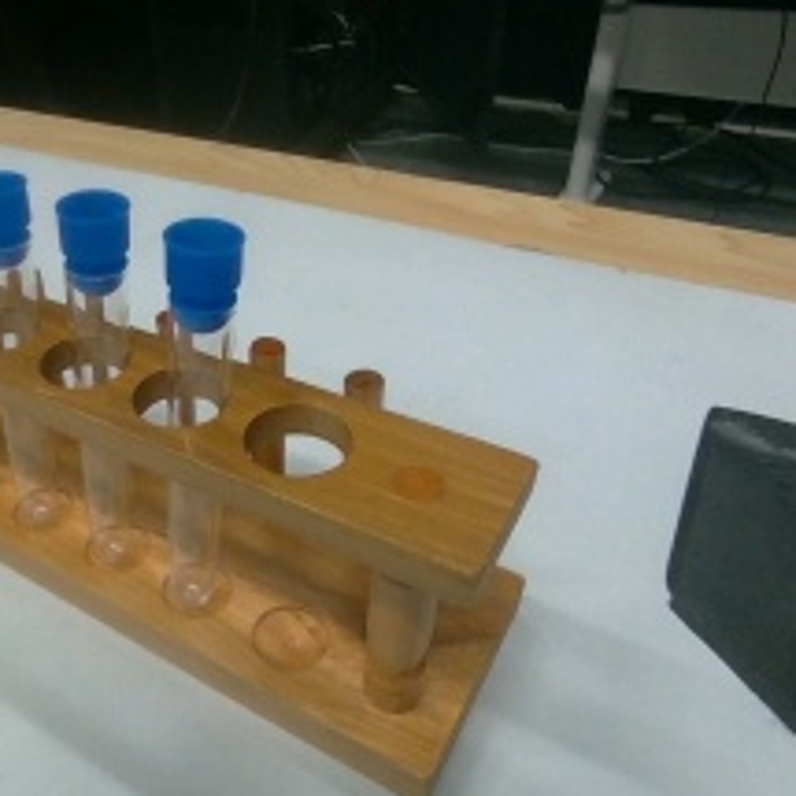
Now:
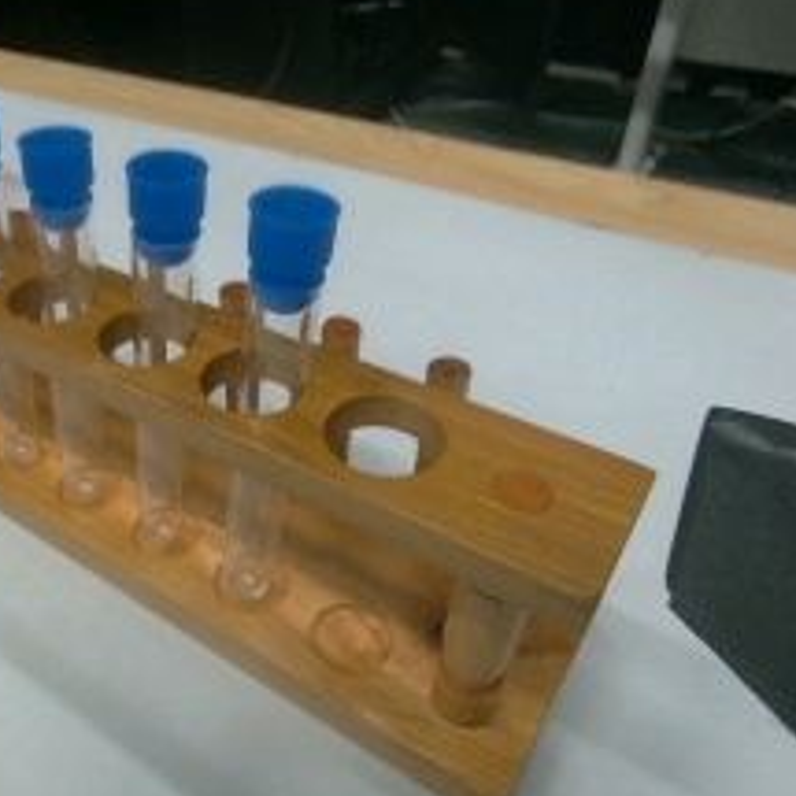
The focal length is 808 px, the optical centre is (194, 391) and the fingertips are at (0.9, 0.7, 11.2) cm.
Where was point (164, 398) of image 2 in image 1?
[101, 416]
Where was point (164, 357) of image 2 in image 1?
[106, 382]
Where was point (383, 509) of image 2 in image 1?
[294, 505]
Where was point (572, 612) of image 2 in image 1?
[461, 587]
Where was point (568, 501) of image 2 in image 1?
[458, 490]
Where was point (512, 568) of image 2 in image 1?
[407, 550]
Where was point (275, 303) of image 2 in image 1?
[194, 324]
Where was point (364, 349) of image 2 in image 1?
[291, 367]
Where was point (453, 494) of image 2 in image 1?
[357, 489]
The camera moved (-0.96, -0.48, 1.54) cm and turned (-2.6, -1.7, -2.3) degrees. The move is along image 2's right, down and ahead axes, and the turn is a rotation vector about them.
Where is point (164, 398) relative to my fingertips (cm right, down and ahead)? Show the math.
In image 1: (101, 416)
Lens distortion: small
With the camera's turn undone = (101, 416) rotated by (2.6, 1.7, 2.3) degrees = (125, 376)
Shift in x = 125 - 164 = -39 px
Pixels from centre = 125 - 194 = -69 px
Depth = (focal length * move right - pixels from centre * move ahead) / shift = (808 * (-0.96) - (-69) * 1.54) / (-39) = (-775.68 - (-106.26)) / (-39) = -669.42 / (-39) = 17.2 cm
Right of the camera = (x - centre x) * depth / focal length = (164 - 194) * 17.2 / 808 = -0.6 cm
Down from the camera = (y - centre y) * depth / focal length = (398 - 391) * 17.2 / 808 = 0.1 cm
Offset = (right, down, depth) - fingertips = (-0.6, 0.1, 17.2) - (0.9, 0.7, 11.2) = (-1.5, -0.6, 6.0) cm
Between the fingers? no
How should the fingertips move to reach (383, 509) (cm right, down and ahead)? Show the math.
In image 1: (294, 505)
Lens distortion: small
With the camera's turn undone = (294, 505) rotated by (2.6, 1.7, 2.3) degrees = (314, 473)
Shift in x = 314 - 383 = -69 px
Pixels from centre = 314 - 194 = 120 px
Depth = (focal length * move right - pixels from centre * move ahead) / shift = (808 * (-0.96) - 120 * 1.54) / (-69) = (-775.68 - 184.8) / (-69) = -960.48 / (-69) = 13.9 cm
Right of the camera = (x - centre x) * depth / focal length = (383 - 194) * 13.9 / 808 = 3.3 cm
Down from the camera = (y - centre y) * depth / focal length = (509 - 391) * 13.9 / 808 = 2.0 cm
Offset = (right, down, depth) - fingertips = (3.3, 2.0, 13.9) - (0.9, 0.7, 11.2) = (2.4, 1.3, 2.7) cm
Between the fingers? no
